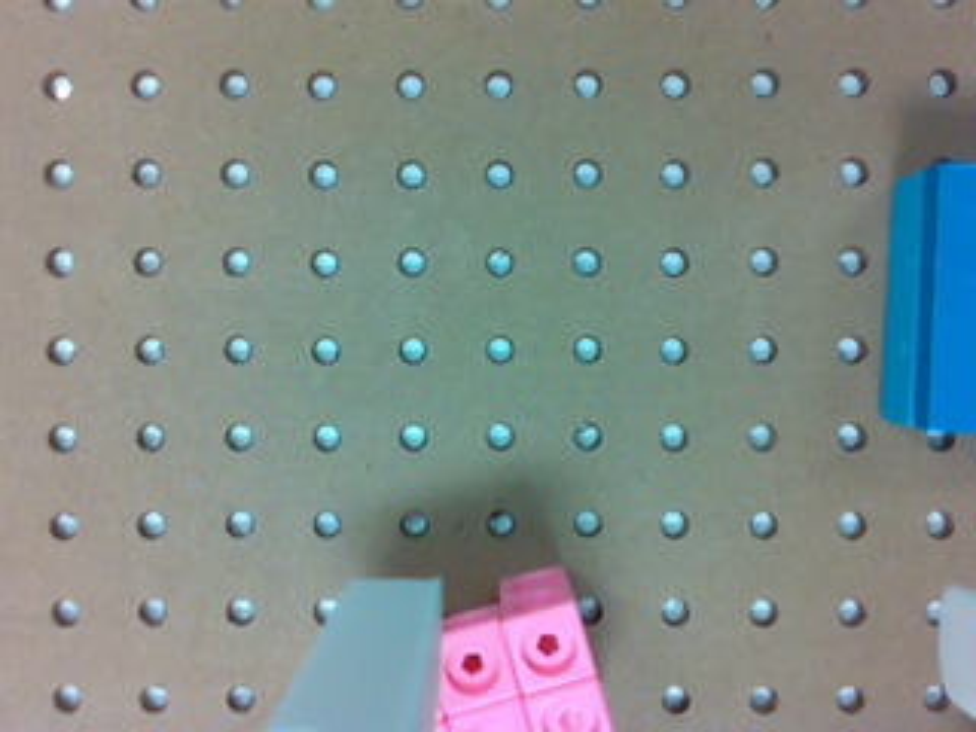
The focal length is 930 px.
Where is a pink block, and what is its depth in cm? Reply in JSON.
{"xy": [544, 632], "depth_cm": 23.4}
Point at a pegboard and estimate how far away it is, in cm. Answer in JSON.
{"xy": [321, 245], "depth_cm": 27.0}
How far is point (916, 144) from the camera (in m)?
0.270
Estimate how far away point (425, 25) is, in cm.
26.9
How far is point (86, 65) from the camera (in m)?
0.270
